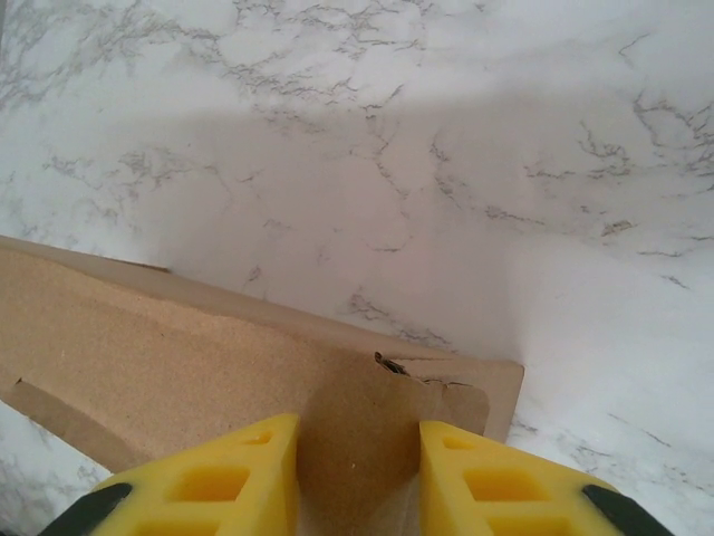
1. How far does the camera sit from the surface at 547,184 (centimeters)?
~22.4 cm
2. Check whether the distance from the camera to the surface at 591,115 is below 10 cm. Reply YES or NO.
NO
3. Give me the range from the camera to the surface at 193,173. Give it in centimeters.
~35.6 cm
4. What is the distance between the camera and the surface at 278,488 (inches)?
~2.7 in
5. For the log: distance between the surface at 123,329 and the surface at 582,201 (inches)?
~8.1 in
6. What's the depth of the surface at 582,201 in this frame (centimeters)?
~21.5 cm
